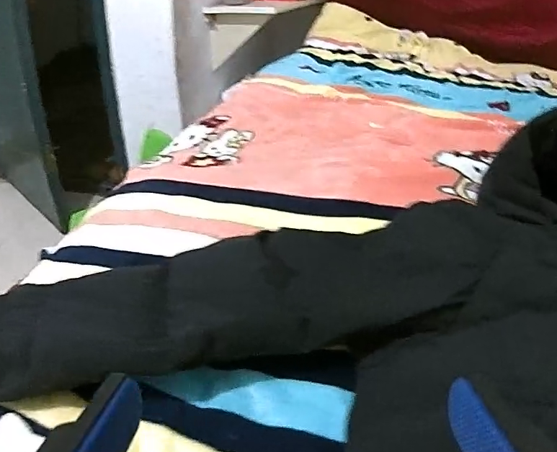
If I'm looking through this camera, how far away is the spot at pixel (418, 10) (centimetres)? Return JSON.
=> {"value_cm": 139.5}
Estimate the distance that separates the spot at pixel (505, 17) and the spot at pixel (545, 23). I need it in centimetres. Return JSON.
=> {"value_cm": 15.1}
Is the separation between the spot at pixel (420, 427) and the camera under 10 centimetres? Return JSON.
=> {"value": false}
